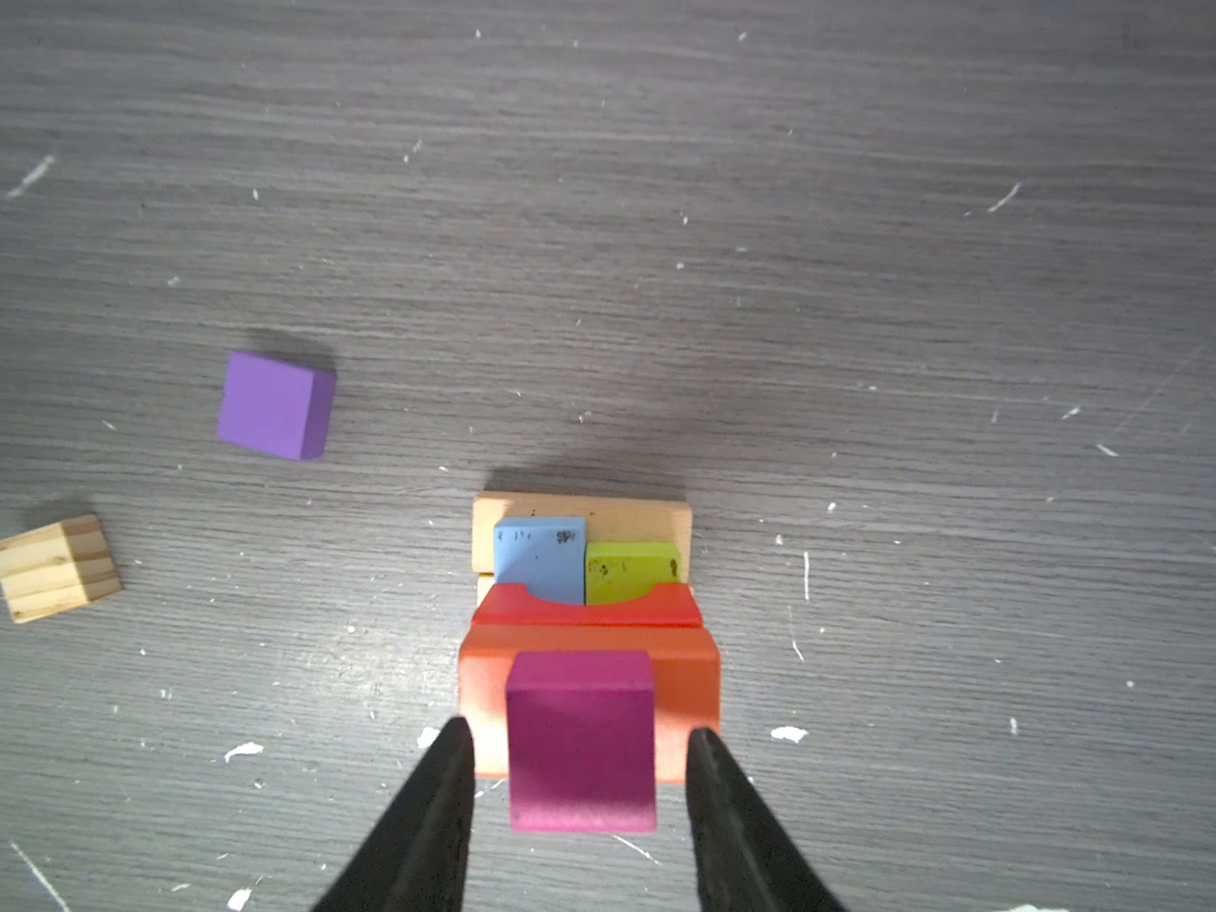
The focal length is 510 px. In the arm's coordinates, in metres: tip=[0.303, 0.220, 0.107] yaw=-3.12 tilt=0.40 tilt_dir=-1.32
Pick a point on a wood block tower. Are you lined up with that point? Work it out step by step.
Wood block tower: pixel (587, 617)
Going straight down, the gripper lands at: (580, 734)
Error right in the image ≈ -0.001 m
Error up in the image ≈ 0.009 m
Image right, in the arm's axes = (cos(yaw), sin(yaw)) = (cos(-3.12), sin(-3.12)) = (-1.000, -0.022)
Image up, in the arm's axes = (-sin(yaw), cos(yaw)) = (0.022, -1.000)
Move = error right × image right + error up × image up = -0.001 × (-1.000, -0.022) + 0.009 × (0.022, -1.000) = (0.001, -0.009) m
New position = tip + move = (0.303, 0.220) + (0.001, -0.009) = (0.304, 0.211) m
Length of the move = √(0.001² + (-0.009)²) = 0.009 m
Lined up (within 0.02 m)? 0.009 < 0.02, so yes
